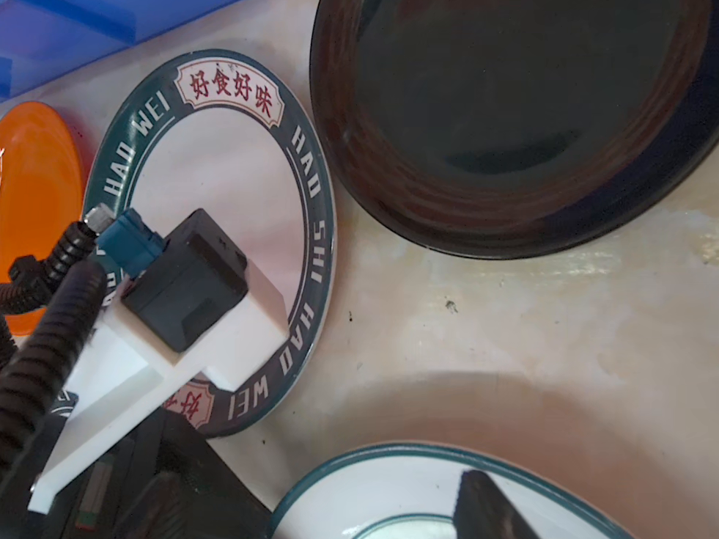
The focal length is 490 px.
**Question:** Direction to move the orange plate near (28, 185) so it's aligned with the gripper (right/left, image frame)?
**Answer:** right

**Question:** If the gripper moves 500 millimeters forward, will its fingertips undershoot the orange plate near (28, 185)? True or false?
**Answer:** false

